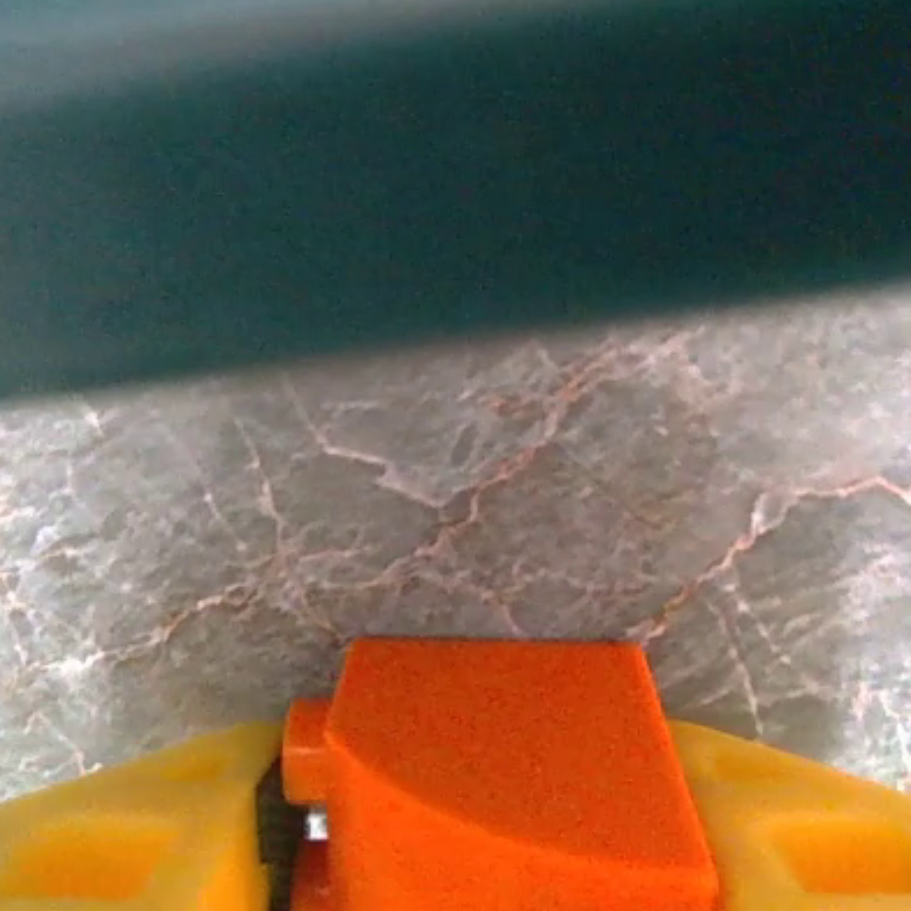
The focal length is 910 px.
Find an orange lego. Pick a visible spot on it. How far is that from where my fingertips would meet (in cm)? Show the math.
Where the fingertips would meet: at (469, 762), depth ≈ 9.3 cm
Orange lego: at (504, 789), depth ≈ 7.2 cm
Forward = object depth - fingertip depth = 7.2 - 9.3 = -2.1 cm
Right of the fingertips ≈ 0.3 cm
Down from the fingertips ≈ -0.6 cm
Straight-line distance = √(forward² + right² + down²) = √((-2.1)² + 0.3² + (-0.6)²) = 2.2 cm
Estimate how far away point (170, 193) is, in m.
0.079
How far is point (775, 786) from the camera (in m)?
0.075
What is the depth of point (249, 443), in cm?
8.5
